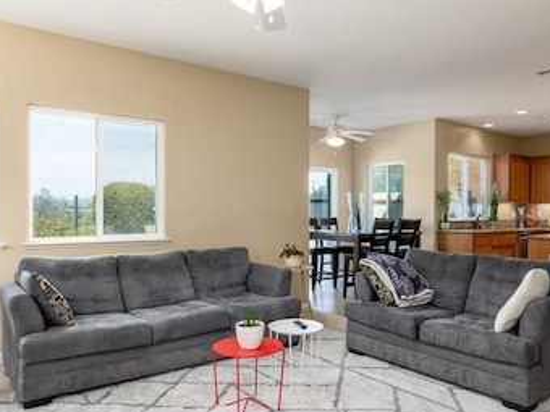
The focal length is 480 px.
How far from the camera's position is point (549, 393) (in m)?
2.92

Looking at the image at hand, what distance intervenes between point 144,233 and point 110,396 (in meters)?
1.91

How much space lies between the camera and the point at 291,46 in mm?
4358

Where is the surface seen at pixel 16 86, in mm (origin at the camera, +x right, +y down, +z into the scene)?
(-2109, -981, 4026)

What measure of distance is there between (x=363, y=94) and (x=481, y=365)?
3.97m

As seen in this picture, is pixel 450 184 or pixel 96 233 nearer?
pixel 96 233

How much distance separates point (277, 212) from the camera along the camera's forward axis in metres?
5.63

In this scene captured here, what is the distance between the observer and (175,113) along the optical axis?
4857 mm

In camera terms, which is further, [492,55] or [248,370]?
[492,55]

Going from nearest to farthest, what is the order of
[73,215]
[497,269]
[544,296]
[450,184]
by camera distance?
[544,296] → [497,269] → [73,215] → [450,184]

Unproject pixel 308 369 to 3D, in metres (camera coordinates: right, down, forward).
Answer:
(0.26, 1.25, 3.61)

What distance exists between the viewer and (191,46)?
4.42 metres

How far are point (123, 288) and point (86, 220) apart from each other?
894mm

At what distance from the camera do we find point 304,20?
377 cm

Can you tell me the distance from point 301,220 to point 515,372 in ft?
11.0

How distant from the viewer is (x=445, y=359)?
323cm

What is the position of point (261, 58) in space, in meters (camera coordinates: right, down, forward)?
(-0.13, -1.46, 4.76)

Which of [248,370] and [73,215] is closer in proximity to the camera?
[248,370]

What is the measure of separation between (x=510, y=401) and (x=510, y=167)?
21.1ft

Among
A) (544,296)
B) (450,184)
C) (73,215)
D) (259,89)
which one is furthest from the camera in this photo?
(450,184)

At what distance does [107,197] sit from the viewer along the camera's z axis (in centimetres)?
460

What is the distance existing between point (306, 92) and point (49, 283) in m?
3.74

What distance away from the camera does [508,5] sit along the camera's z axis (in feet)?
11.1
